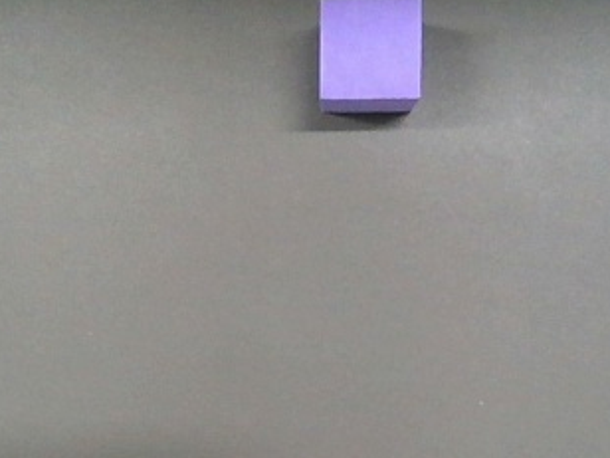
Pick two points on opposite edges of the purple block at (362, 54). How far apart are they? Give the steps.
Actual size ≈ 6.1 cm
Opposite edges: (319, 54), (420, 54)
Size in pixels = 420 − 319 = 101 px
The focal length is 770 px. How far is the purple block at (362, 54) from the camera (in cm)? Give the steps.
Depth = focal length × actual size ÷ size in pixels = 770 × 6.1 ÷ 101 = 46.5 cm
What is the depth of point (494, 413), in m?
0.55
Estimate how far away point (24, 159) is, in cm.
53.5
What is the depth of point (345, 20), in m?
0.46
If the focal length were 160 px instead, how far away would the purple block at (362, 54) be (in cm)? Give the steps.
Depth = focal length × actual size ÷ size in pixels = 160 × 6.1 ÷ 101 = 9.7 cm
